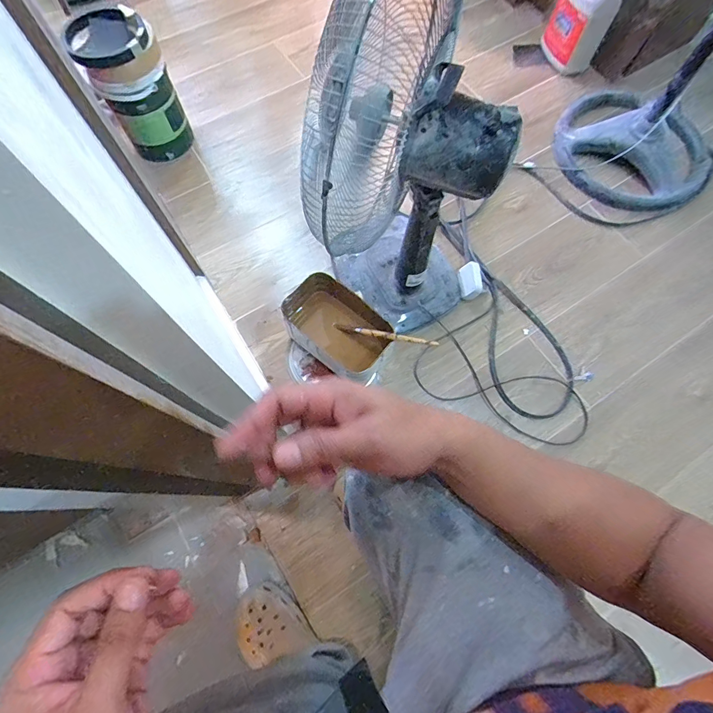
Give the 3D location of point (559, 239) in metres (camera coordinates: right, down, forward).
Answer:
(0.599, -0.344, 1.168)

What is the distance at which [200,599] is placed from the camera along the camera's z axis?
76.9 cm

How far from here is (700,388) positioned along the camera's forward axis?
0.889 metres

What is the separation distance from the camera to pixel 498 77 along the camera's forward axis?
1359 millimetres

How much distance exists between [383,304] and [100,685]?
0.800 m

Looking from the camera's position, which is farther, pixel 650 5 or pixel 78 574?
pixel 650 5

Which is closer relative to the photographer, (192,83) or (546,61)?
(192,83)

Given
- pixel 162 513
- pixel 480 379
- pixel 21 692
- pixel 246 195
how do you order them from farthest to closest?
1. pixel 246 195
2. pixel 480 379
3. pixel 162 513
4. pixel 21 692

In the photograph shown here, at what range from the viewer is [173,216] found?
3.484 feet

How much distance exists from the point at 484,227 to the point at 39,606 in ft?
4.251

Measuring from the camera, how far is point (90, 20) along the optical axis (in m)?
0.925

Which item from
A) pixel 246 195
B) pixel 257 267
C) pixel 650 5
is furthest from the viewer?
pixel 650 5

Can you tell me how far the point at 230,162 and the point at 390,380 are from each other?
2.641 ft

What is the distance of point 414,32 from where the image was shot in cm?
63.2

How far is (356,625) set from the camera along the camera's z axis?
0.733m

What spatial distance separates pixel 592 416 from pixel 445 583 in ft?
2.235

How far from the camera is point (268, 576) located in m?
0.769

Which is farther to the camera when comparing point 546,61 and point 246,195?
point 546,61

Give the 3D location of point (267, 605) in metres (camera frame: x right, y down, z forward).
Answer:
(-0.159, 0.444, 0.706)

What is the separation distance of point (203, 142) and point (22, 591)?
118.8cm

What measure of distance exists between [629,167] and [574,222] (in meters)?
0.270

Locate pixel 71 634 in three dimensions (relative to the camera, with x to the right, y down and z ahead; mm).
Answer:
(-162, 158, 225)

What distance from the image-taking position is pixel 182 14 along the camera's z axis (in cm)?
145.5
